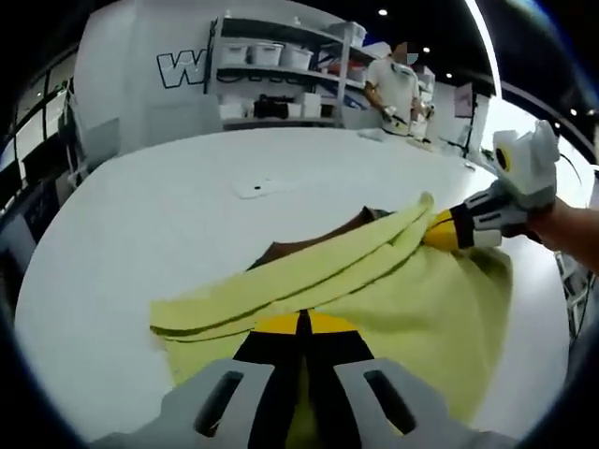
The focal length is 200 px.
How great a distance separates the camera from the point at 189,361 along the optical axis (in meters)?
0.081

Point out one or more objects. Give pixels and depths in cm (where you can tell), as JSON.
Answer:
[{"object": "brown template", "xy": [281, 251], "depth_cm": 17.2}, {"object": "white table", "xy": [168, 224], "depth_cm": 19.4}, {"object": "long light strip", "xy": [489, 47]}]

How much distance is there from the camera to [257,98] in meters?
2.107

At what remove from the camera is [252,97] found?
2058 mm

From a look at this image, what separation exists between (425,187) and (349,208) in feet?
0.807

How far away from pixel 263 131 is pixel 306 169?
1.603 ft

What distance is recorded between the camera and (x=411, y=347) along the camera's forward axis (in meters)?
0.098

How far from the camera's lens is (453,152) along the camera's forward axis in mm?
1366

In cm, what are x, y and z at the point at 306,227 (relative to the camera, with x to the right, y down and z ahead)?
(0.3, 0.4, 21.4)

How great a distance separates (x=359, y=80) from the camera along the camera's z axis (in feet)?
6.989

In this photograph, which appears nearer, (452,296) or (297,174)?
(452,296)

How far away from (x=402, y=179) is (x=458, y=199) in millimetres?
148

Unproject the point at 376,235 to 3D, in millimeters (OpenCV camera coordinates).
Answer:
(71, 11, 186)

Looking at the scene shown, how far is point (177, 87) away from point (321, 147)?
84.22 inches

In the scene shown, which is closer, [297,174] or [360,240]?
[360,240]

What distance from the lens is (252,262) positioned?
0.166 metres

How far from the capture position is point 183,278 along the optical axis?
140 millimetres

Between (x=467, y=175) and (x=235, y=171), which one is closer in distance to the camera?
(x=235, y=171)
